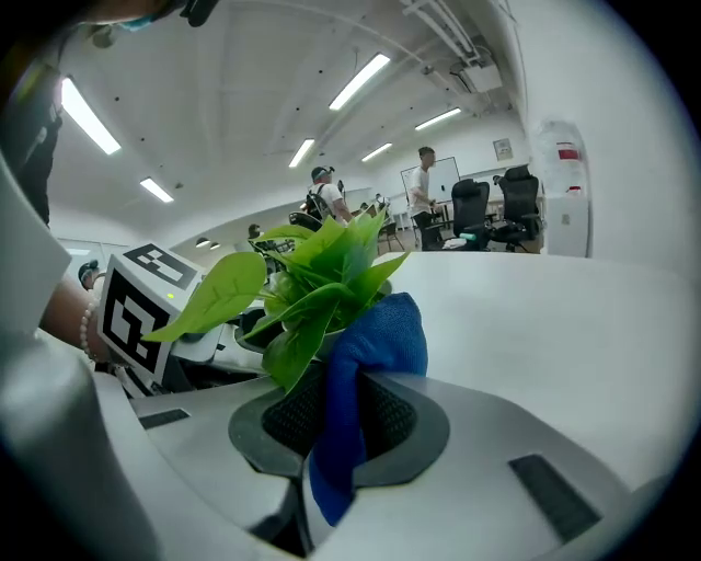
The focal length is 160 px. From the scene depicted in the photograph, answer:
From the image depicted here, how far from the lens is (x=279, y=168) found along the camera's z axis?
406.3cm

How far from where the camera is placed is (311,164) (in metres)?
4.507

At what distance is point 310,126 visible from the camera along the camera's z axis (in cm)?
301.9

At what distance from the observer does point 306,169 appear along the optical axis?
4483 millimetres

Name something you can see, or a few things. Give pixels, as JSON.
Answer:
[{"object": "blue fabric cloth", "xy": [378, 330]}]

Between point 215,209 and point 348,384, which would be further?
point 215,209

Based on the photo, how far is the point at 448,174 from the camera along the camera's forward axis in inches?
109.58

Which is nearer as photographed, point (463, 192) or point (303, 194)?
point (463, 192)

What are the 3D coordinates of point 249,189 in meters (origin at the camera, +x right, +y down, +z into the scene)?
(-2.741, -2.485, 3.827)

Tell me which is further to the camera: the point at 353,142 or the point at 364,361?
the point at 353,142

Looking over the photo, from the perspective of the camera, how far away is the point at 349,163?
5014mm

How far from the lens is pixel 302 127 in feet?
9.776

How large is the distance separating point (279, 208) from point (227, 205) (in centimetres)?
152.2

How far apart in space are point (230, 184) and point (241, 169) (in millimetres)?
510

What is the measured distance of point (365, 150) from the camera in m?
4.682

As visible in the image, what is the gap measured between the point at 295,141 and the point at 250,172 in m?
1.471

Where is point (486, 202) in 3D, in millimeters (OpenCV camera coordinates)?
(1322, -738, 1229)

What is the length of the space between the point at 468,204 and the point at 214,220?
532.8 centimetres
